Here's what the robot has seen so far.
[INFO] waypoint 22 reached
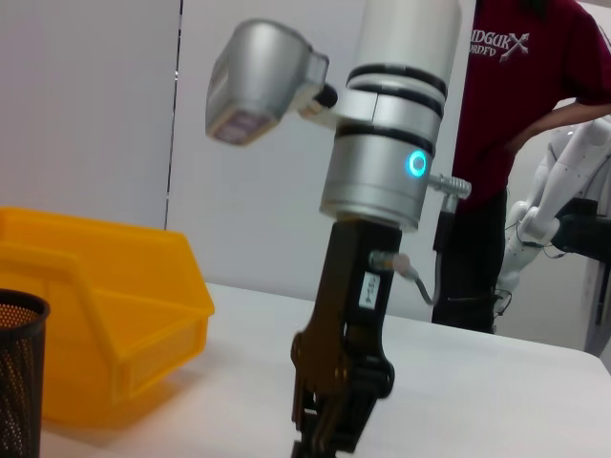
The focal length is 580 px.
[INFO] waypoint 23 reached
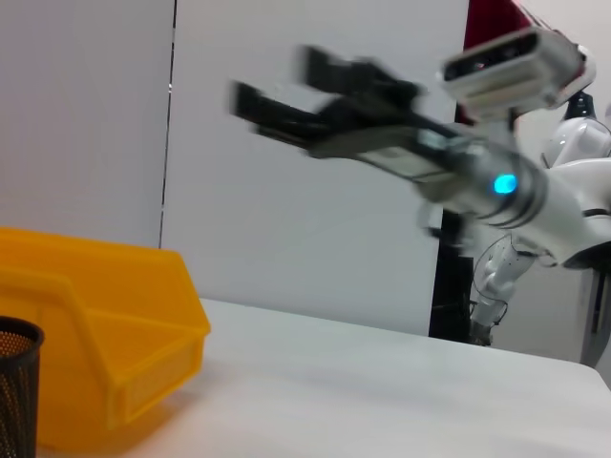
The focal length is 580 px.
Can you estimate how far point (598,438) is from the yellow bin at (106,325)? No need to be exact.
43 centimetres.
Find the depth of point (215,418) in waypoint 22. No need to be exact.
43 centimetres.
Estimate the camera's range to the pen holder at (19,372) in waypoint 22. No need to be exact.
28 centimetres.
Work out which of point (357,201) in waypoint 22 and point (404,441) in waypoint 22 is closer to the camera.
Point (357,201) in waypoint 22.
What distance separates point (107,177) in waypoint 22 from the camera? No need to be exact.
73 centimetres.
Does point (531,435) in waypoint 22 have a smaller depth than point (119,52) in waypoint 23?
Yep.
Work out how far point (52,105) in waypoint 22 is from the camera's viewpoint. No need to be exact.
62 centimetres.
